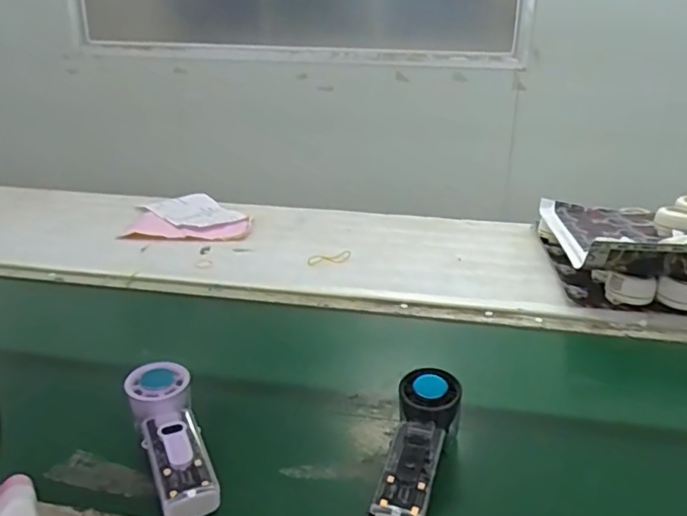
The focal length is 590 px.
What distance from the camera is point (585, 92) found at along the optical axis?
6.455 ft

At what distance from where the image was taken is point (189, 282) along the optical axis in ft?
3.04

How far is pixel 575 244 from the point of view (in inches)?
37.85

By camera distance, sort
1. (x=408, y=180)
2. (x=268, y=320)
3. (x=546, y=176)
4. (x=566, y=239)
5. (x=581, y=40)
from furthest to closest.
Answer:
(x=408, y=180) > (x=546, y=176) > (x=581, y=40) > (x=566, y=239) > (x=268, y=320)

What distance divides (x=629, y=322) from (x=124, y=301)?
0.70 m

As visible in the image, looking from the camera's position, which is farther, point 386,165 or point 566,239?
point 386,165

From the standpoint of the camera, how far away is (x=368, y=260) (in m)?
1.01

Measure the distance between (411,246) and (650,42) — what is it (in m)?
1.28

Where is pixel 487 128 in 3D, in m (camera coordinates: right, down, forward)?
(0.520, -0.468, 2.135)

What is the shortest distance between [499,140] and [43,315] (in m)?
1.75

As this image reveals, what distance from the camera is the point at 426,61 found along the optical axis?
6.867 feet

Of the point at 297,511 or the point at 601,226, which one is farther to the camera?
the point at 601,226

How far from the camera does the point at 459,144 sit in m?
2.19

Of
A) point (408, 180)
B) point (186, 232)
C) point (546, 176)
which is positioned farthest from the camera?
point (408, 180)

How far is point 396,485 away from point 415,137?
1.88 metres

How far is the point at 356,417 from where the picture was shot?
0.78m

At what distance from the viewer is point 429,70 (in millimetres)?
2110

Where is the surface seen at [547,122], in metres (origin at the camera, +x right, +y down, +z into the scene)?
(0.707, -0.468, 2.035)

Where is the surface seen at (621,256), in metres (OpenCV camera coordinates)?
(0.377, -0.002, 0.799)

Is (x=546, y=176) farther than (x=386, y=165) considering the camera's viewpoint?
No

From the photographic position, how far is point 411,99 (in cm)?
218.2

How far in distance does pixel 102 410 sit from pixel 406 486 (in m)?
0.40

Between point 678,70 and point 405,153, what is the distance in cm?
93.9
